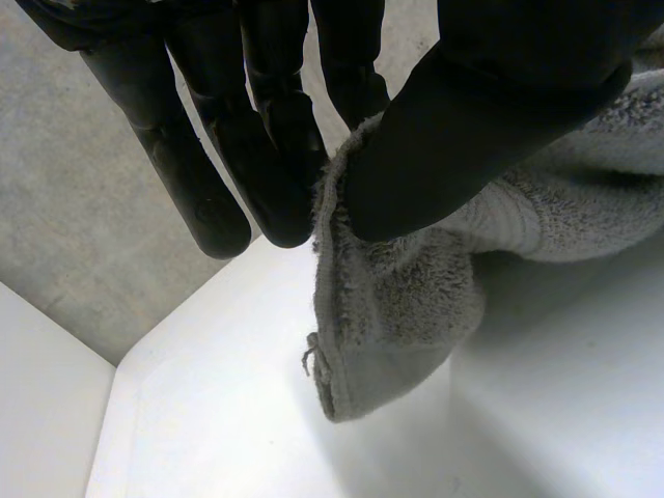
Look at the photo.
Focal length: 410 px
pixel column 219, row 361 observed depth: 467 mm
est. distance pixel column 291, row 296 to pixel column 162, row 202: 311 mm
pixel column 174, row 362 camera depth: 540 mm
